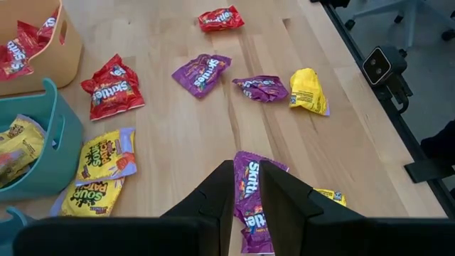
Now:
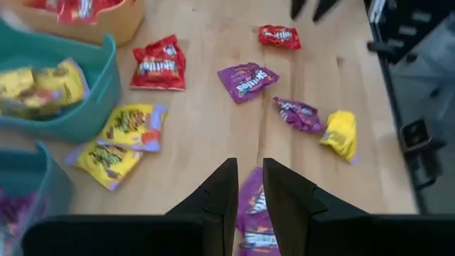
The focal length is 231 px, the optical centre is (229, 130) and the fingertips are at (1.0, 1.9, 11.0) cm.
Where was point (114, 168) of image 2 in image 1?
[99, 203]
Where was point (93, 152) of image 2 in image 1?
[74, 196]
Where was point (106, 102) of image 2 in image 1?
[69, 144]
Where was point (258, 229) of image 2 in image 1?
[255, 210]
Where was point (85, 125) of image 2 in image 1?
[55, 173]
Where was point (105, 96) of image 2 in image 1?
[65, 139]
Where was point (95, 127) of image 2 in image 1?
[69, 172]
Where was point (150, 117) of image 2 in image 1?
[119, 143]
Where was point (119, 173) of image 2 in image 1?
[107, 207]
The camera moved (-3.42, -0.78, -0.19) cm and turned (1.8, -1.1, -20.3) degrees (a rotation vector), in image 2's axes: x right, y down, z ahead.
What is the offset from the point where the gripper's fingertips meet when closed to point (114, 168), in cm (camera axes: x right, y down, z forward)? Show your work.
Same point in image 1: (99, 203)
Lens distortion: small
Without the rotation = (99, 203) rotated by (-1.8, 1.1, 20.3) degrees = (85, 161)
Shift in x = 85 - 114 = -29 px
Pixels from centre = 85 - 229 = -144 px
Depth = (focal length · move right - pixels from centre · move ahead) / shift = (231 · (-3.42) - (-144) · (-0.19)) / (-29) = (-790.02 - 27.36) / (-29) = -817.38 / (-29) = 28.2 cm
Right of the camera ≈ -14.2 cm
Down from the camera ≈ 4.6 cm
From the fingertips = (right, down, depth) - fingertips = (-14.2, 4.6, 28.2) - (1.0, 1.9, 11.0) = (-15.2, 2.7, 17.2) cm
Between the fingers? no
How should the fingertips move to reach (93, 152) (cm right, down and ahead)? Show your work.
Same point in image 1: (74, 196)
Lens distortion: small
Without the rotation = (74, 196) rotated by (-1.8, 1.1, 20.3) degrees = (65, 146)
Shift in x = 65 - 93 = -28 px
Pixels from centre = 65 - 229 = -164 px
Depth = (focal length · move right - pixels from centre · move ahead) / shift = (231 · (-3.42) - (-164) · (-0.19)) / (-28) = (-790.02 - 31.16) / (-28) = -821.18 / (-28) = 29.3 cm
Right of the camera ≈ -17.4 cm
Down from the camera ≈ 2.8 cm
From the fingertips = (right, down, depth) - fingertips = (-17.4, 2.8, 29.3) - (1.0, 1.9, 11.0) = (-18.4, 0.9, 18.3) cm
Between the fingers? no
